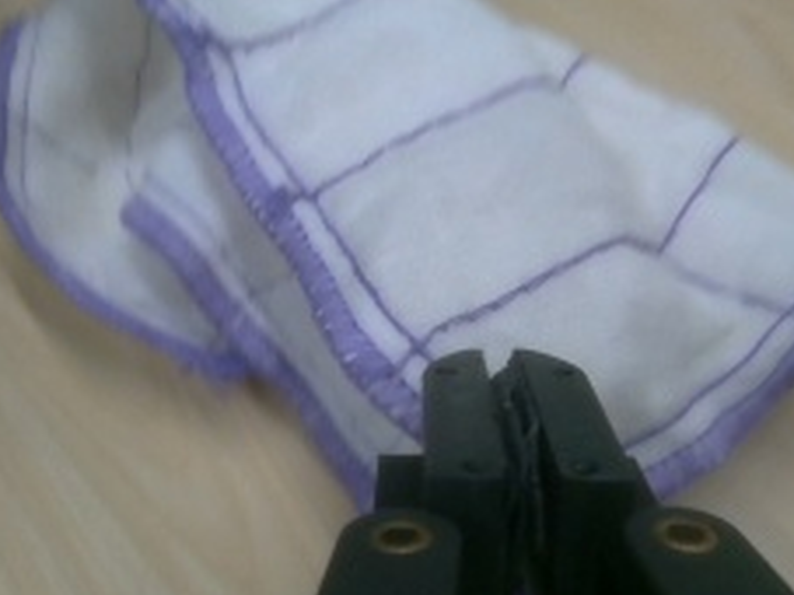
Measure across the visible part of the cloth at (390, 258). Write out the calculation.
True span ≈ 9.8 cm
Endpoints: (301, 415), (523, 29)
Span in the image = √((523 − 301)² + (415 − 29)²) = 445 px
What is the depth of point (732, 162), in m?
0.173
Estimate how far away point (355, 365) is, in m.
0.122
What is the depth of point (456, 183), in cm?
14.3
